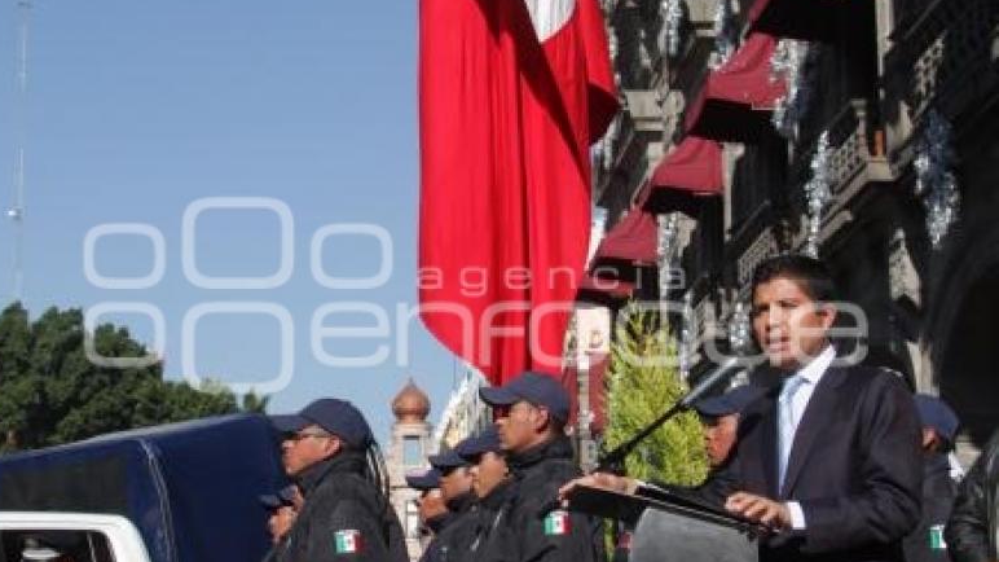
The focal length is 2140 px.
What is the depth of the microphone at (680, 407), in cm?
545.7
